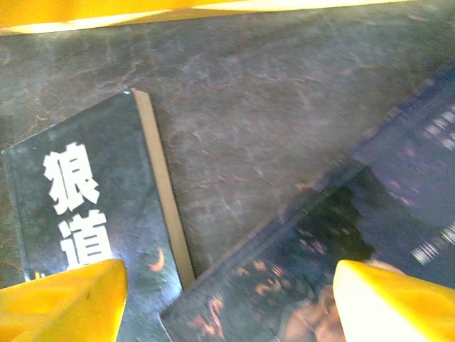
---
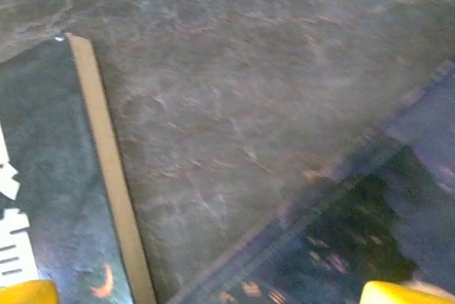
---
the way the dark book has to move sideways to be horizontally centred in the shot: right.
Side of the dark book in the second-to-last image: left.
